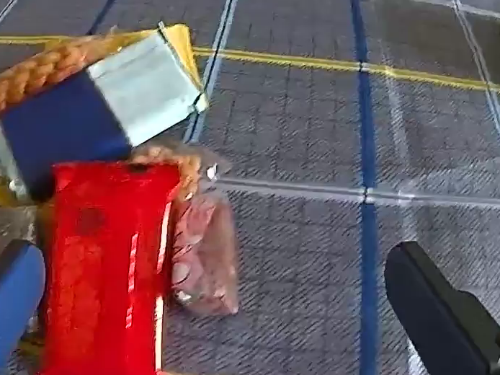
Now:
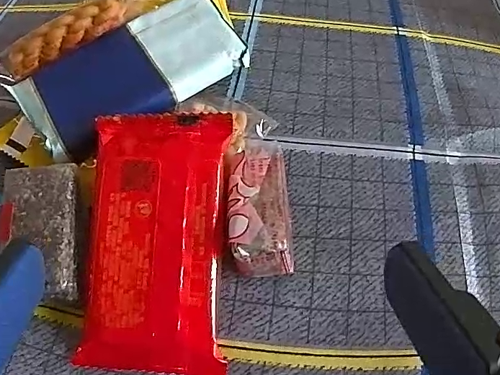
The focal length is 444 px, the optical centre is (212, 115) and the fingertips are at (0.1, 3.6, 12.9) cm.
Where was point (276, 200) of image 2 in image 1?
[218, 248]
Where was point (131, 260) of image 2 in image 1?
[84, 299]
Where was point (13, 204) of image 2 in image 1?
out of view
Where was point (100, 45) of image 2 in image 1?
[61, 90]
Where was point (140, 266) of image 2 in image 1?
[91, 304]
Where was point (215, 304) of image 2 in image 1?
[161, 341]
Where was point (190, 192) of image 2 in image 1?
[138, 238]
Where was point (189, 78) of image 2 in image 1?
[143, 126]
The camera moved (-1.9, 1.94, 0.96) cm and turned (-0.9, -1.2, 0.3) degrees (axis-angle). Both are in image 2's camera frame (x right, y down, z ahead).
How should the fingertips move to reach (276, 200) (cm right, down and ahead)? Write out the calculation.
Match in image 1: (218, 248)
Lens distortion: small
Without the rotation = (218, 248) rotated by (0.9, 1.2, -0.3) degrees = (228, 240)
Shift in x = 228 - 276 = -48 px
Pixels from centre = 228 - 212 = 16 px
Depth = (focal length * move right - pixels from centre * move ahead) / shift = (444 * (-1.9) - 16 * 0.96) / (-48) = (-843.6 - 15.36) / (-48) = -858.96 / (-48) = 17.9 cm
Right of the camera = (x - centre x) * depth / focal length = (276 - 212) * 17.9 / 444 = 2.6 cm
Down from the camera = (y - centre y) * depth / focal length = (200 - 115) * 17.9 / 444 = 3.4 cm
From the fingertips = (right, down, depth) - fingertips = (2.6, 3.4, 17.9) - (0.1, 3.6, 12.9) = (2.5, -0.2, 5.0) cm
Between the fingers? no
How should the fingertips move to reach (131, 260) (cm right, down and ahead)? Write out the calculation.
Match in image 1: (84, 299)
Lens distortion: too large to triangulate
Depth ~ 16.6 cm
Right of the camera ~ -3.2 cm
Down from the camera ~ 5.7 cm
From the fingertips = (right, down, depth) - fingertips = (-3.2, 5.7, 16.6) - (0.1, 3.6, 12.9) = (-3.3, 2.1, 3.7) cm
Between the fingers? no
